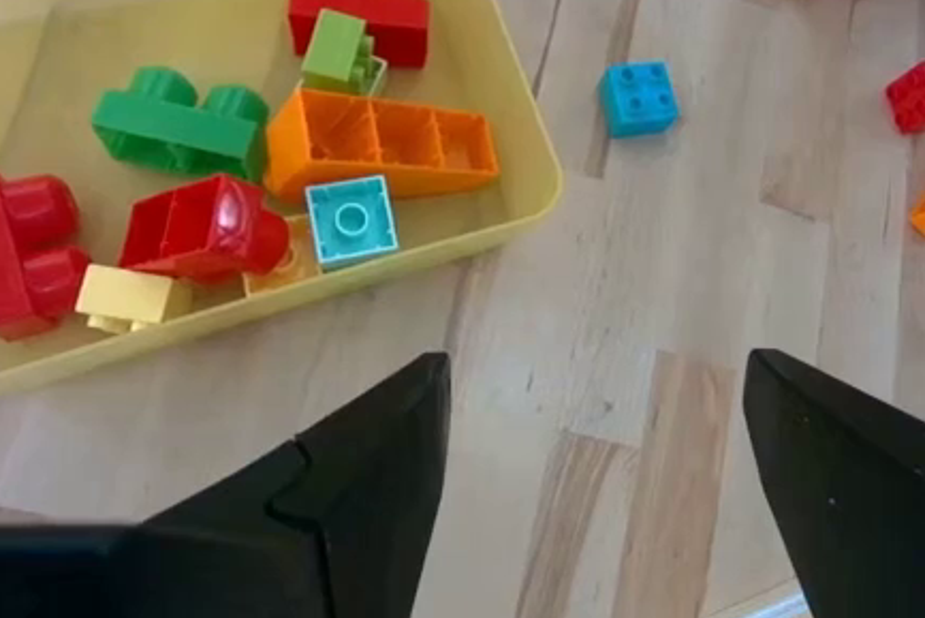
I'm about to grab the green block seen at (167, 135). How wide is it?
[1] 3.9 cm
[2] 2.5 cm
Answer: [1]
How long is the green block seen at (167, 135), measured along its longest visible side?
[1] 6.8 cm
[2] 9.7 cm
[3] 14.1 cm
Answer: [1]
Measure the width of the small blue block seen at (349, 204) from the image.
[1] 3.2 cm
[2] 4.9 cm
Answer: [1]
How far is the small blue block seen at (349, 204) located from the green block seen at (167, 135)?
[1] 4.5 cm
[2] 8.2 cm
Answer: [2]
